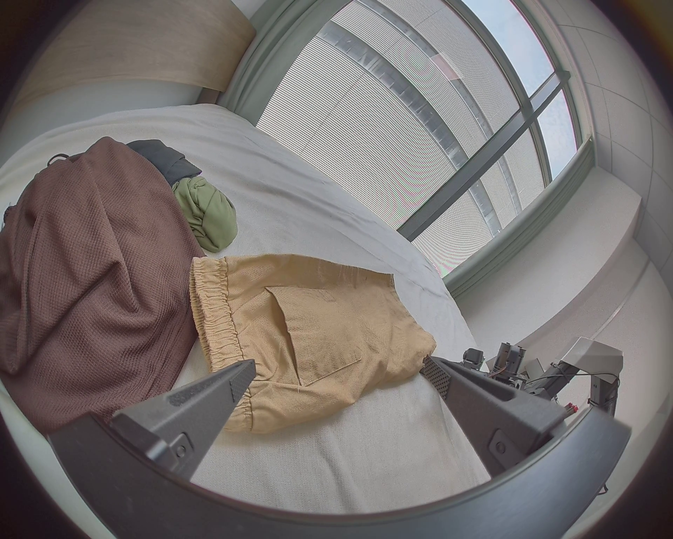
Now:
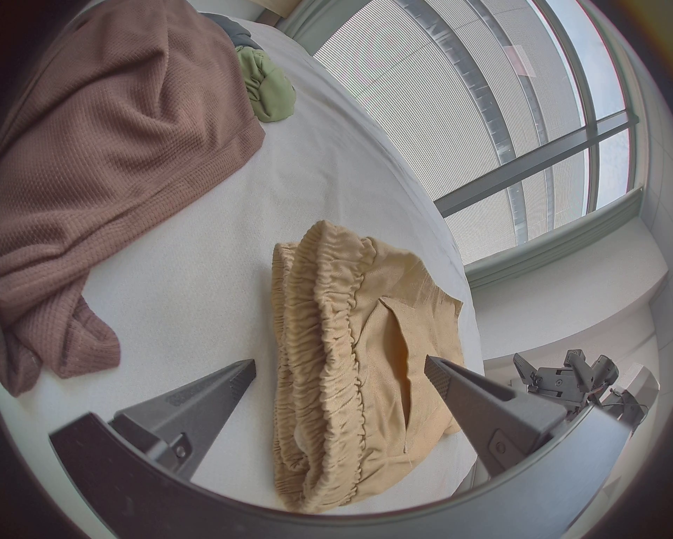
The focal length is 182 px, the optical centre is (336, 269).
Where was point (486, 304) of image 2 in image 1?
[478, 303]
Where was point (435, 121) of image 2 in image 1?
[383, 152]
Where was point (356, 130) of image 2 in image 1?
[303, 203]
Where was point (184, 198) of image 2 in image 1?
[180, 362]
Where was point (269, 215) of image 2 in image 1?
hidden
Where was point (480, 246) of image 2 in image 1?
[459, 250]
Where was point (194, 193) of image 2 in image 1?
[184, 355]
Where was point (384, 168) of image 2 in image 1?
[337, 230]
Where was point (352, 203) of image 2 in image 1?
hidden
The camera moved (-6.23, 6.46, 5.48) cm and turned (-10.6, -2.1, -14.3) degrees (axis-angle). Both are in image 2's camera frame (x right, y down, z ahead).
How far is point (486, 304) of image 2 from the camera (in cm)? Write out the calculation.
Match in image 1: (478, 303)
Lens distortion: too large to triangulate
Depth ≈ 158.0 cm
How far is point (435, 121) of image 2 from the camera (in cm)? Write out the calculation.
Match in image 1: (383, 152)
Lens distortion: too large to triangulate
Depth ≈ 84.3 cm
